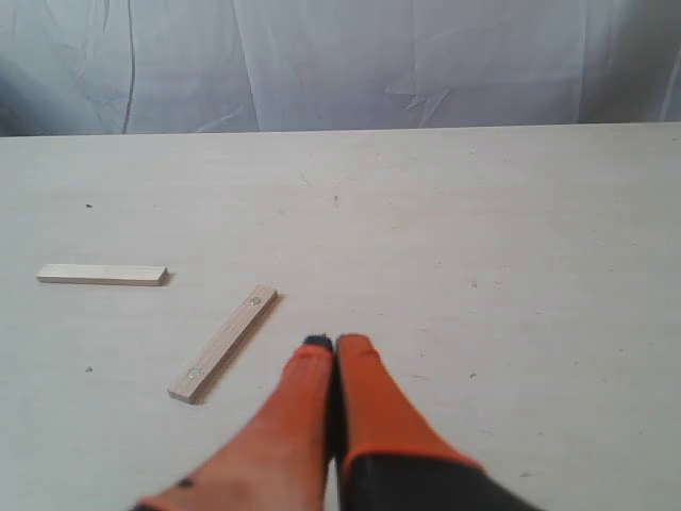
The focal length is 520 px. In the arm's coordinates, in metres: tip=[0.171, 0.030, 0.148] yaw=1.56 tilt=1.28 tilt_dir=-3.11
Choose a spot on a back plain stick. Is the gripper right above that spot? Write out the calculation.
Back plain stick: at (102, 275)
Where the gripper would land: below the picture
Gap right in the picture: about -0.218 m
Gap up in the picture: about 0.258 m
Picture right, in the arm's axes = (cos(yaw), sin(yaw)) = (cos(1.56), sin(1.56)) = (0.011, 1.000)
Picture up, in the arm's axes = (-sin(yaw), cos(yaw)) = (-1.000, 0.011)
Move = gap right * picture right + gap up * picture up = -0.218 * (0.011, 1.000) + 0.258 * (-1.000, 0.011) = (-0.260, -0.215) m
Goal = tip + move = (0.171, 0.030) + (-0.260, -0.215) = (-0.089, -0.185) m
Length of the move = sqrt((-0.260)^2 + (-0.215)^2) = 0.337 m
Lined up (within 0.02 m)? 0.337 >= 0.02, so no
